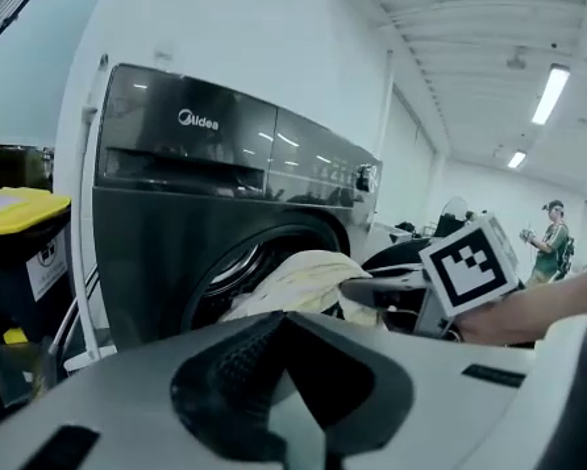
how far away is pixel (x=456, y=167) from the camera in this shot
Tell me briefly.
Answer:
Roughly 440.0 cm.
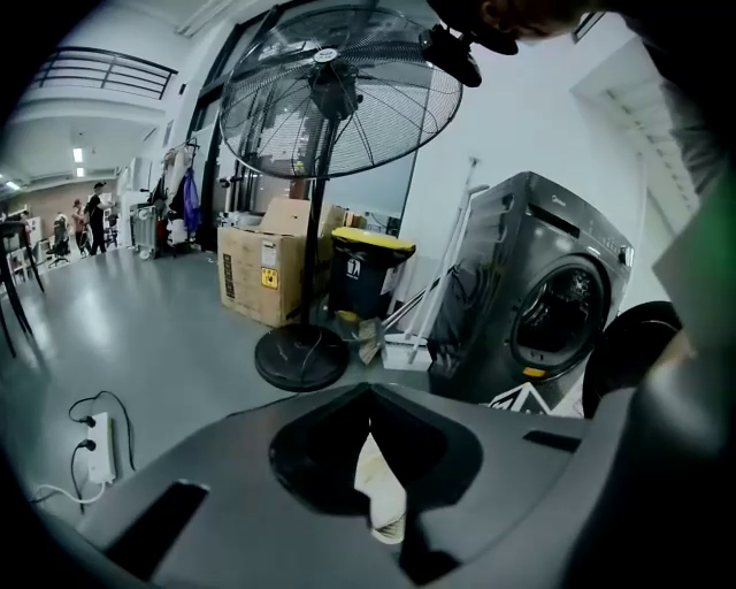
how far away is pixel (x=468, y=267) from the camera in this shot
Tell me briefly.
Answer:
Roughly 64.6 cm.
